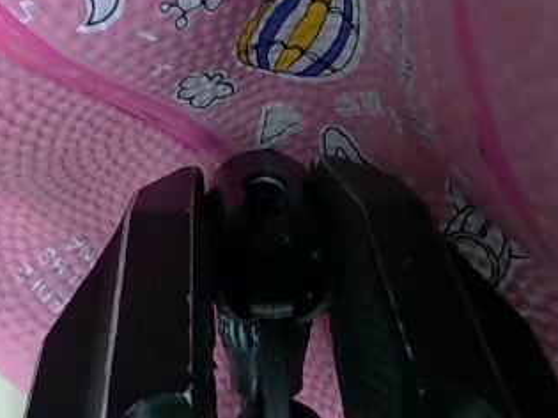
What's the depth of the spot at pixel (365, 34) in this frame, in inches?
It's about 3.6 inches away.
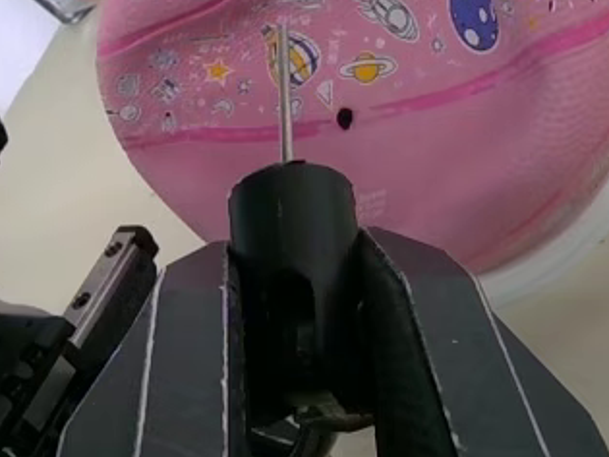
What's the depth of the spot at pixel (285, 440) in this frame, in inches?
It's about 6.8 inches away.
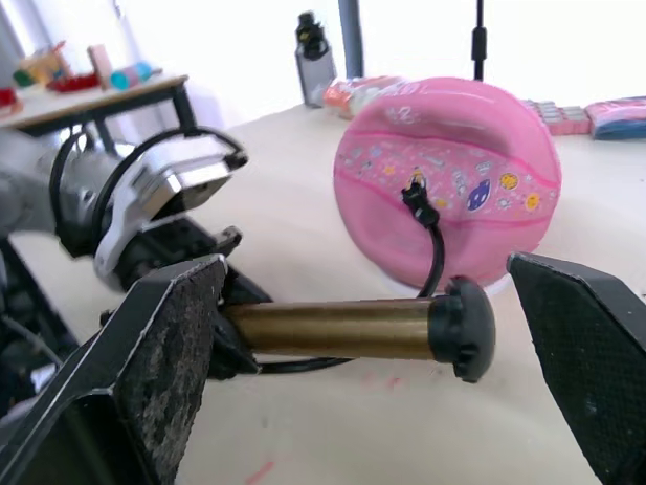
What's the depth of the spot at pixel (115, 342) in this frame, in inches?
It's about 2.5 inches away.
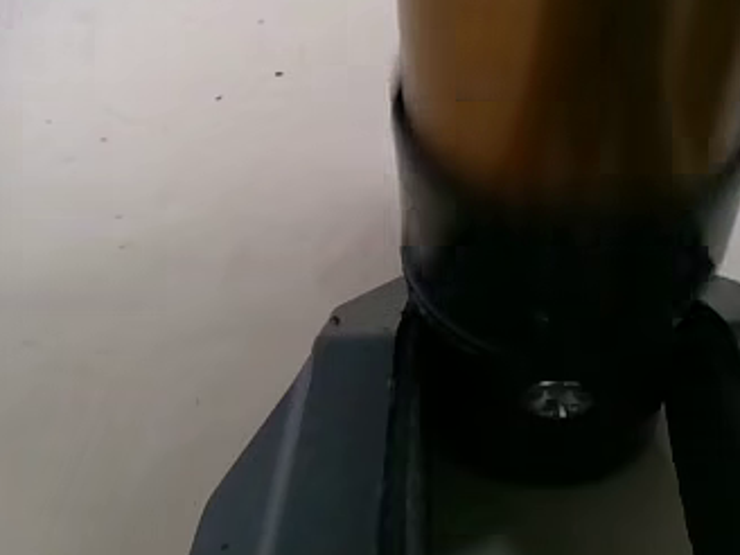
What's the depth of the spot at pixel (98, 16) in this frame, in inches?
It's about 5.3 inches away.
